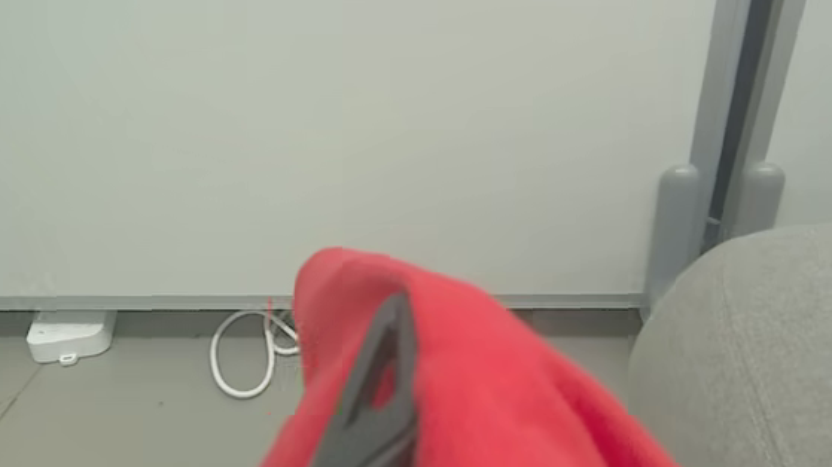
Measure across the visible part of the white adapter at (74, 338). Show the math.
Actual size ≈ 10.2 cm
Opposite edges: (27, 338), (112, 338)
Apparent size = 112 − 27 = 85 px
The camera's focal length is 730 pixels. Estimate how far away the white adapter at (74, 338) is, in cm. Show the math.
Depth = focal length × actual size / apparent size = 730 × 10.2 / 85 = 87.6 cm
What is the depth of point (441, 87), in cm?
69.3
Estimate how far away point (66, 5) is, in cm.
66.9
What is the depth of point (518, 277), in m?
0.822
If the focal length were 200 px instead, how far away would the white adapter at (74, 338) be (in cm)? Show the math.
Depth = focal length × actual size / apparent size = 200 × 10.2 / 85 = 24.0 cm
